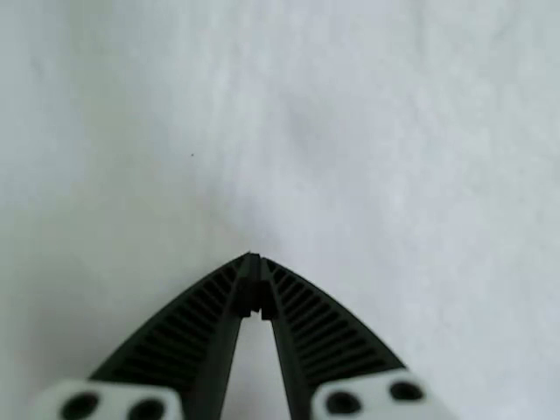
How far does the spot at (343, 317) lie from the point of view of this shot?
Options: 0.4 inches | 3.9 inches | 0.8 inches | 1.8 inches
Answer: 3.9 inches
Where along the depth axis is the spot at (21, 75), counting from the camera?
Options: 6.2 inches | 8.7 inches
Answer: 6.2 inches
Please report the distance between the lens and the spot at (11, 42).
Options: 6.2 inches | 3.2 inches | 1.6 inches | 12.1 inches
Answer: 6.2 inches
Which is closest to the camera between the spot at (66, 102) and the spot at (451, 198)?
Options: the spot at (451, 198) | the spot at (66, 102)
Answer: the spot at (451, 198)
Camera-to-spot at (59, 306) range?
Options: 6.3 inches | 57.6 inches | 13.1 inches | 27.5 inches
Answer: 6.3 inches
From the camera, how far is the spot at (132, 284)?
Options: 4.0 inches | 6.0 inches | 2.7 inches | 1.8 inches
Answer: 6.0 inches
